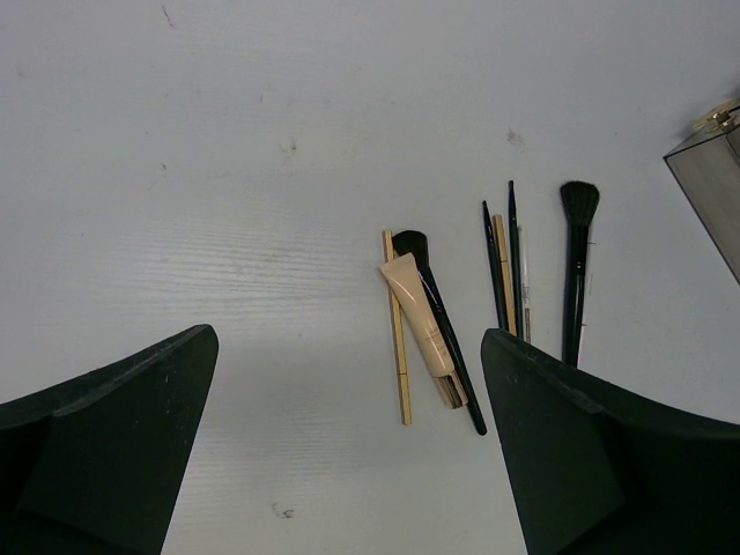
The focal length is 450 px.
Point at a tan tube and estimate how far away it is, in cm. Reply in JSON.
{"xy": [401, 274], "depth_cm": 34.9}
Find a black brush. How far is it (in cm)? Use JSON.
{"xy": [579, 195], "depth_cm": 39.7}
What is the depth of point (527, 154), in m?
0.399
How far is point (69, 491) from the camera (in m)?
0.077
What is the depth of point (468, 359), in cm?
37.1
